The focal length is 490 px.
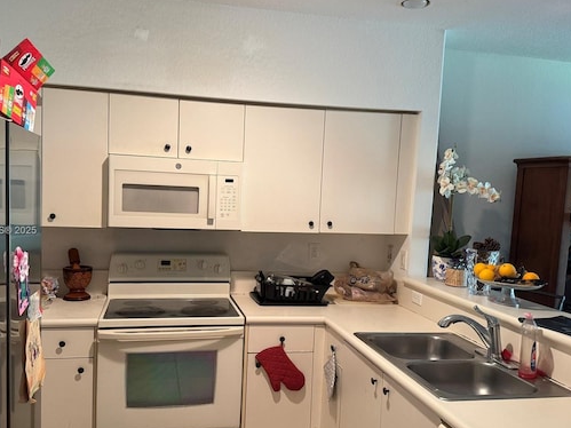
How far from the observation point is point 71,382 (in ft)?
7.59

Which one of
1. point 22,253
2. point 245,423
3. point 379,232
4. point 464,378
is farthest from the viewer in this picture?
point 379,232

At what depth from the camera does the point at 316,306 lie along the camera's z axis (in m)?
2.85

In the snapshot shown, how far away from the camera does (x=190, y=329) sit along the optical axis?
2410 millimetres

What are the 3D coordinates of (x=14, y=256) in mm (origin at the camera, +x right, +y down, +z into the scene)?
(-735, 116, 1285)

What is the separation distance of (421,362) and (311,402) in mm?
825

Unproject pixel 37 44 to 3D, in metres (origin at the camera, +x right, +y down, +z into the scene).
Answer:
(-1.25, -0.86, 2.43)

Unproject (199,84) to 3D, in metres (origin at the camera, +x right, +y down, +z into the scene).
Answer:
(-0.46, -0.70, 2.64)

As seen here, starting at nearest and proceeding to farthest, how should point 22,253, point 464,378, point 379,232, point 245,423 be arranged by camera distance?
1. point 22,253
2. point 464,378
3. point 245,423
4. point 379,232

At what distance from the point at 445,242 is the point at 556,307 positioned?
0.80m

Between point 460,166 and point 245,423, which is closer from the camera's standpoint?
point 245,423

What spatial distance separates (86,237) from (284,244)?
4.00 feet

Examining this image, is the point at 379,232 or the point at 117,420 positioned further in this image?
the point at 379,232

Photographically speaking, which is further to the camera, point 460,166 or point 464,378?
point 460,166

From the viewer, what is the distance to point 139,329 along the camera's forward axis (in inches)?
91.8

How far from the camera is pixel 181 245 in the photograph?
2.99 meters

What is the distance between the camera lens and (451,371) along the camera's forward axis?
6.81ft

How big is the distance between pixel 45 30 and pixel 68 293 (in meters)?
1.41

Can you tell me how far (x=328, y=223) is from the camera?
2.92 meters

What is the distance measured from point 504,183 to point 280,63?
1825 mm

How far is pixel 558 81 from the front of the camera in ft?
11.7

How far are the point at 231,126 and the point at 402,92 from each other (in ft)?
3.36

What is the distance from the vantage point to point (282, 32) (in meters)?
2.75
